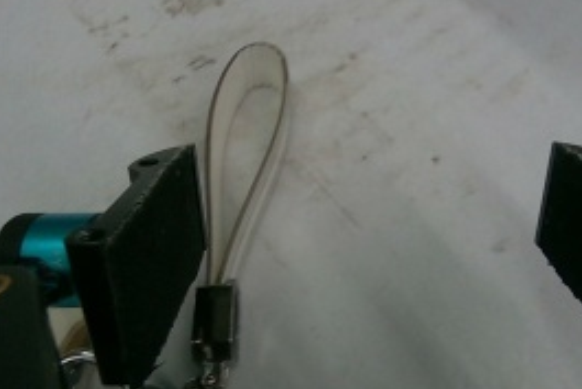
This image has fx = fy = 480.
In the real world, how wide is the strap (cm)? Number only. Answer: 2.0
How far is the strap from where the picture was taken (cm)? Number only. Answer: 15.6
